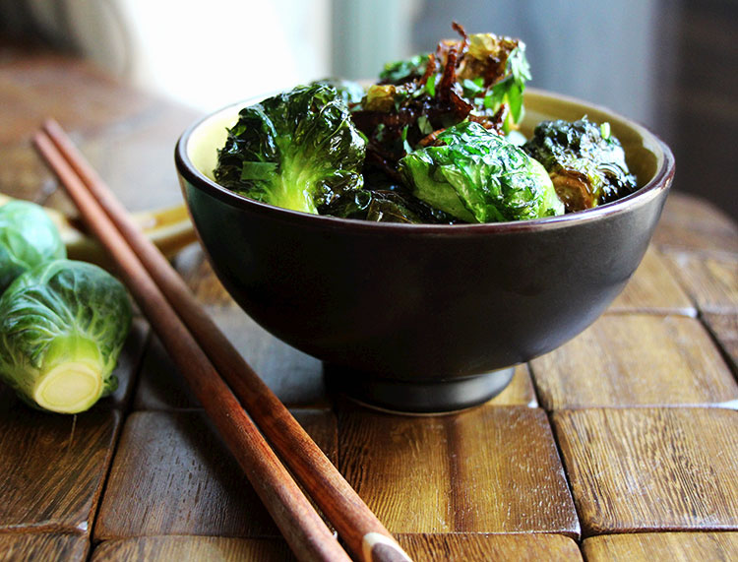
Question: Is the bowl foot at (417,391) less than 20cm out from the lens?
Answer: no

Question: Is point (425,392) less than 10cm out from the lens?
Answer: no

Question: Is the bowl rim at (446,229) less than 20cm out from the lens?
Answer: no

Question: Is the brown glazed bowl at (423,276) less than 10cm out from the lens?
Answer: no

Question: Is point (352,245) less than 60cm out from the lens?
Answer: yes

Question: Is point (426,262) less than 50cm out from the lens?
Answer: yes

